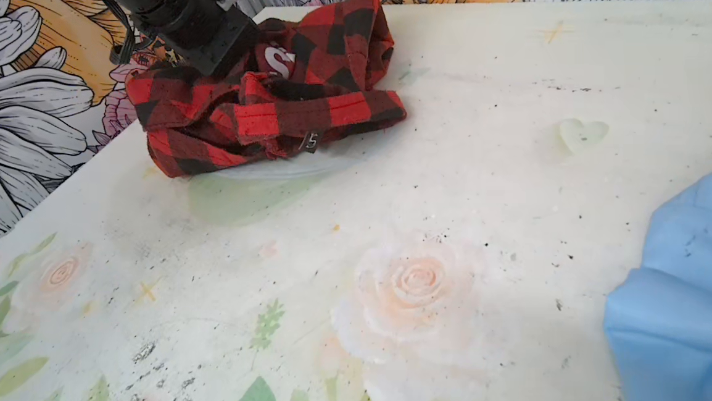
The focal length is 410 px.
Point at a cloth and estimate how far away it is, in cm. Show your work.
Location: (297, 97)
Edge pixels: (143, 128), (391, 55)
Span in the image = sqrt((391 - 143)^2 + (128 - 55)^2) = 259 px
Real span ≈ 25.2 cm
Distance = focal length * real span / span in the image = 410 * 25.2 / 259 = 39.9 cm
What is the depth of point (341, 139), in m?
0.397
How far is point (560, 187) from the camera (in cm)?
28.0
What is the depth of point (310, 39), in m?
0.415
